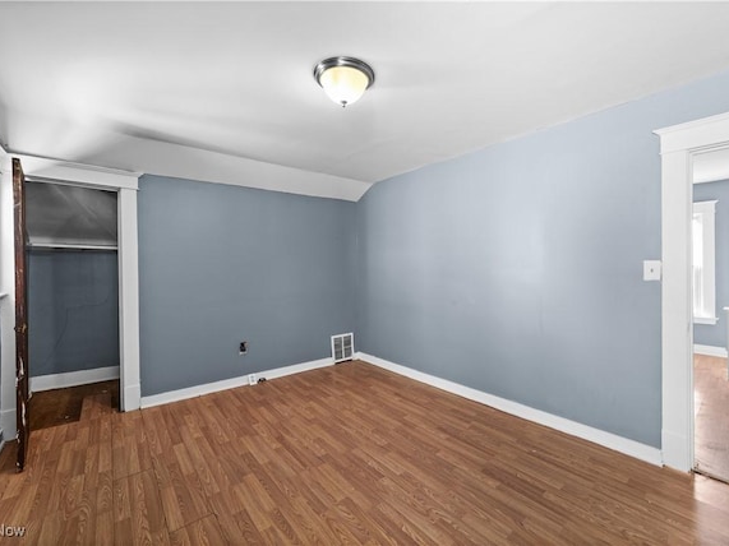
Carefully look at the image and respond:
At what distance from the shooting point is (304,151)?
3.19 meters

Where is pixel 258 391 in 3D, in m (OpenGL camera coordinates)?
(-1.12, -1.25, -3.53)

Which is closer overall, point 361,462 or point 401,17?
point 401,17

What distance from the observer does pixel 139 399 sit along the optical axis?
3.09 metres

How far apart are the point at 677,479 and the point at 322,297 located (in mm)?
3512

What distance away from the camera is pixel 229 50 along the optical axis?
167 centimetres

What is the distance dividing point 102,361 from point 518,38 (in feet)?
16.5

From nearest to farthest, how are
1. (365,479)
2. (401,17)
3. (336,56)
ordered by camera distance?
(401,17) < (336,56) < (365,479)

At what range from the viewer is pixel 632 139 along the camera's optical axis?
2.27 m

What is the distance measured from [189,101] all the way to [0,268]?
1.97 metres

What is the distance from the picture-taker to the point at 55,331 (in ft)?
12.2

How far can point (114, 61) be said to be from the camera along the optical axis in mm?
1752

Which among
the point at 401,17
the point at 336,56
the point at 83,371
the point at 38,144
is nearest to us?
the point at 401,17

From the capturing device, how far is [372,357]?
14.6ft

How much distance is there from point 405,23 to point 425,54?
267 mm

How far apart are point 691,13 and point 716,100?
83 centimetres

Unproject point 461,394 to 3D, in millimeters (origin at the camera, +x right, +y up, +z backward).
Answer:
(968, -1218, -3333)

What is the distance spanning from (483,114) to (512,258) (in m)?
1.23

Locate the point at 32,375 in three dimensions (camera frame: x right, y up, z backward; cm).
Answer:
(-359, -111, -358)

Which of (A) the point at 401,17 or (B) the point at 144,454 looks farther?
(B) the point at 144,454

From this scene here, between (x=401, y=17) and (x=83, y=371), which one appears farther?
(x=83, y=371)

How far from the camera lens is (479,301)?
320cm

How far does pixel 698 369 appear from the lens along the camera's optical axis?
4051 millimetres
